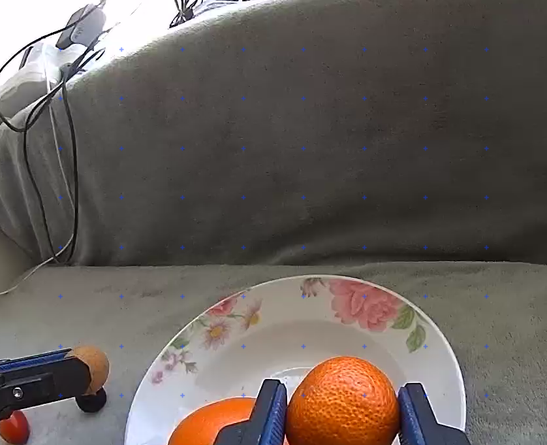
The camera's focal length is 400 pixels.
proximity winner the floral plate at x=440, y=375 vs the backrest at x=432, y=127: the floral plate
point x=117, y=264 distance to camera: 0.445 meters
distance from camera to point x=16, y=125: 0.359 meters
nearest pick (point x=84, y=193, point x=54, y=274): point x=84, y=193
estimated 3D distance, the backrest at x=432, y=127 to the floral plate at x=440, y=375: 0.151 meters
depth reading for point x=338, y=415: 0.098 meters
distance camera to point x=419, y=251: 0.283 meters
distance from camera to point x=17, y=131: 0.355 meters
